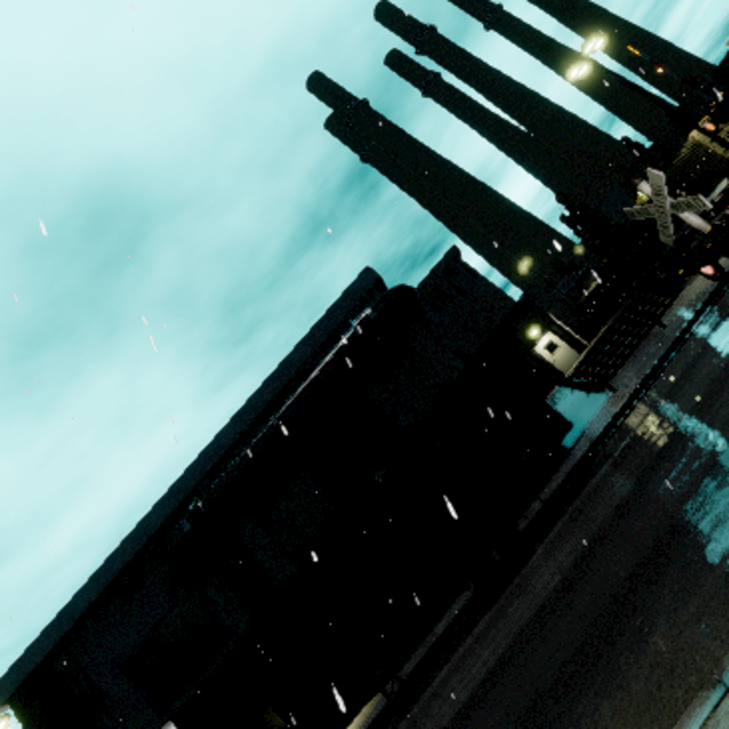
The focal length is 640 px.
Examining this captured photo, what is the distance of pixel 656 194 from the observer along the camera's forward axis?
5191 mm

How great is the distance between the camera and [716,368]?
45.4ft

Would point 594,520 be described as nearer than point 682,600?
No

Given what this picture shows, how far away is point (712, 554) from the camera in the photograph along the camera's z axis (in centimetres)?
768

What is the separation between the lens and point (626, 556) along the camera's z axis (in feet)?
34.6

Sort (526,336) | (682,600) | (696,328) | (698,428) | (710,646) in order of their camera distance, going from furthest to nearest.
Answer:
(526,336)
(696,328)
(698,428)
(682,600)
(710,646)

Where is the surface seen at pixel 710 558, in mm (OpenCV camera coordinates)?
(4021, 2159, 7660)

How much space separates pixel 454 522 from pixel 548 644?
290 inches

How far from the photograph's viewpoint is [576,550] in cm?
1385

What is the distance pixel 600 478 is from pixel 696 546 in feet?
29.3

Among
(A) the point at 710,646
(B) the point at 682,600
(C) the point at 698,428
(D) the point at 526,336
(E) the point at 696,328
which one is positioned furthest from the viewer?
(D) the point at 526,336

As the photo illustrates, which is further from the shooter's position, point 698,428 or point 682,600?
point 698,428

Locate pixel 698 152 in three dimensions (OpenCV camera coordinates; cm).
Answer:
(1566, -999, 2809)

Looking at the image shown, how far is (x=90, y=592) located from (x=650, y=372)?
2198 cm

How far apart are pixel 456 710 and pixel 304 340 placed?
50.5ft

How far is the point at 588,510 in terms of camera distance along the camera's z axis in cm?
1554

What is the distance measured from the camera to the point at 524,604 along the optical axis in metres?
14.7

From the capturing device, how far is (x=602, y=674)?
8.26m

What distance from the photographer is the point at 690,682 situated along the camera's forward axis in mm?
6279

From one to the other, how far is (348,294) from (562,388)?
12.6 m

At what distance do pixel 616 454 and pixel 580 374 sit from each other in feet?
49.5

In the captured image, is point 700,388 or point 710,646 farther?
point 700,388

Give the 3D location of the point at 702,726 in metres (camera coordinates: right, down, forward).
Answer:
(2.51, 2.60, 5.08)
